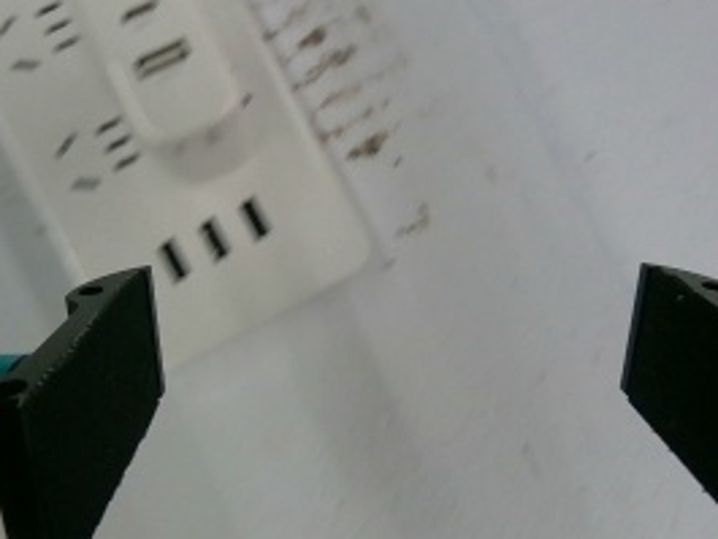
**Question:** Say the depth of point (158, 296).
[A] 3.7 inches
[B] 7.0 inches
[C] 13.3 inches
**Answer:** [B] 7.0 inches

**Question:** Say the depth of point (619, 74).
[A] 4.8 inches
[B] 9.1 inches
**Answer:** [B] 9.1 inches

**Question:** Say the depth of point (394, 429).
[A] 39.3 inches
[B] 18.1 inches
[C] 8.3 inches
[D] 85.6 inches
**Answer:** [C] 8.3 inches

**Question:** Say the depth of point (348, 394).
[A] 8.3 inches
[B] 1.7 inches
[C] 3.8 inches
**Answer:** [A] 8.3 inches

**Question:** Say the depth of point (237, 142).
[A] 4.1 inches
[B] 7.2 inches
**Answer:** [B] 7.2 inches

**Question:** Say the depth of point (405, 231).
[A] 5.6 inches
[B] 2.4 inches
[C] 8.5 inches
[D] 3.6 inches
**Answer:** [C] 8.5 inches

